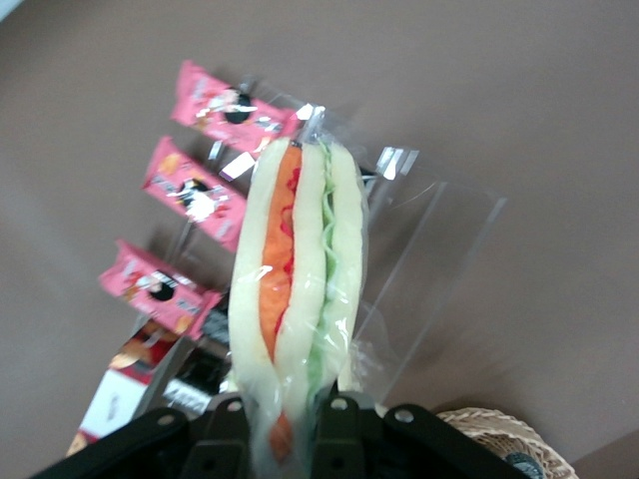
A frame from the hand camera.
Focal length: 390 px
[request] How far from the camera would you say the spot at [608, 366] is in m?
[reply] 0.451
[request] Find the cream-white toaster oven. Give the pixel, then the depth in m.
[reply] Not in view
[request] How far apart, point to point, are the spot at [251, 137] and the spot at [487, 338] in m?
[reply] 0.349
